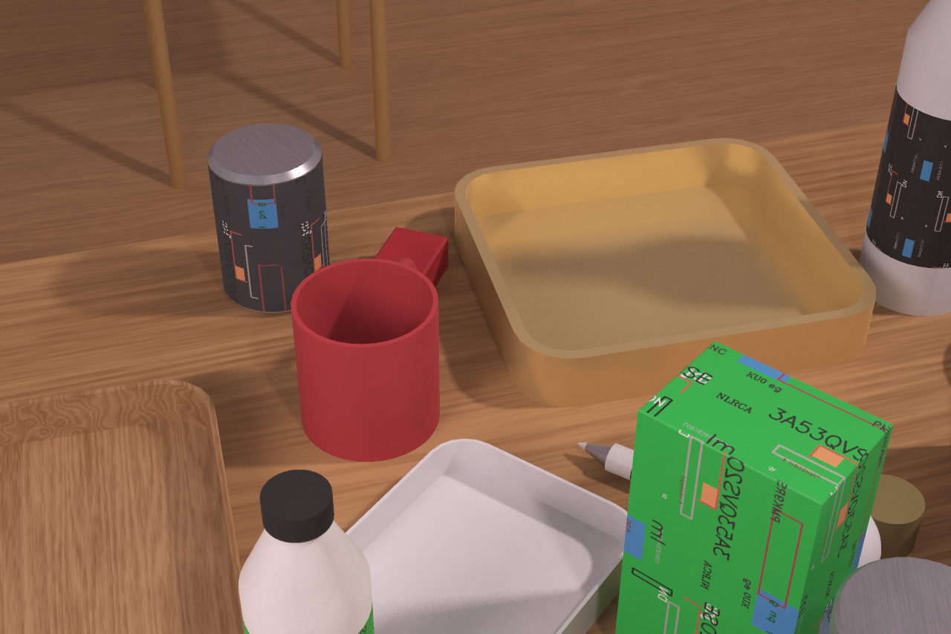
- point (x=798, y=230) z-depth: 1005 mm.
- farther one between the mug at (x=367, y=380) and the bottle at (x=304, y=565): The mug.
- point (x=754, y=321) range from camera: 947 mm.
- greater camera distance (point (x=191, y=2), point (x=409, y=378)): Point (x=191, y=2).
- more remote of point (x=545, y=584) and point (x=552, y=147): Point (x=552, y=147).
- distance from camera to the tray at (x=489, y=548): 784 mm.
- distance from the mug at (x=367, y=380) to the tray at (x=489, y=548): 117 mm.
